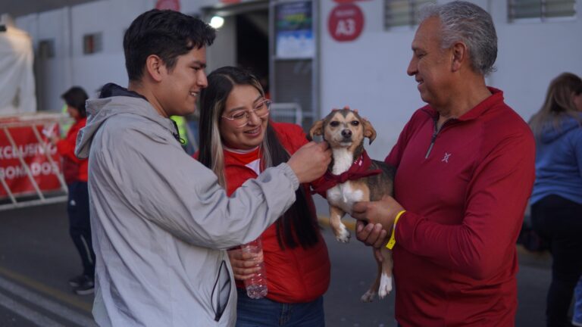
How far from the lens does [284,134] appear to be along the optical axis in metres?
2.96

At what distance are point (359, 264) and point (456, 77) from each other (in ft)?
17.3

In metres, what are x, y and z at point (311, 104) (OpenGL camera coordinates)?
(0.41, 1.14, -13.11)

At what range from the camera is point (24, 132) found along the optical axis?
1102 centimetres

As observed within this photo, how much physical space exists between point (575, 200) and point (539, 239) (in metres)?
2.30

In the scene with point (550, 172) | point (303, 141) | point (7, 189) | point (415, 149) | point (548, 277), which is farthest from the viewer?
point (7, 189)

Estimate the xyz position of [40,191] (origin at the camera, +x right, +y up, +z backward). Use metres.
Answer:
(-4.21, -0.48, -11.32)

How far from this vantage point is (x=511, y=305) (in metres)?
2.35

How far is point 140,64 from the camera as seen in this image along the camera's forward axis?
212 centimetres

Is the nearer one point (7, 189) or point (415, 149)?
point (415, 149)

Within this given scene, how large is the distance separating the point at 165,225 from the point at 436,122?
3.58 ft

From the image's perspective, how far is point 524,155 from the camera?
2133 mm

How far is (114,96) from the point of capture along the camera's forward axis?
81.2 inches

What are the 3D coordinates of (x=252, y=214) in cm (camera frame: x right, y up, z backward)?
(-11, -15, -201)

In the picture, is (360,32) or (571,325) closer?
(571,325)

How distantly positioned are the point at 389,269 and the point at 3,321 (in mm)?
4313

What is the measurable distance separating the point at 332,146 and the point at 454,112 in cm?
51

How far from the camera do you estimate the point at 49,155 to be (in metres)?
11.3

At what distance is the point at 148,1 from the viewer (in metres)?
16.5

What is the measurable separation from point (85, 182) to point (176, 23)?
4.63 m

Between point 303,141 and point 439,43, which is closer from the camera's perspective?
point 439,43

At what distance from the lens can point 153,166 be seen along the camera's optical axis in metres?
1.92

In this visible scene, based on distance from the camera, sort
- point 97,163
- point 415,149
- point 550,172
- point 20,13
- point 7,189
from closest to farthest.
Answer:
point 97,163, point 415,149, point 550,172, point 7,189, point 20,13
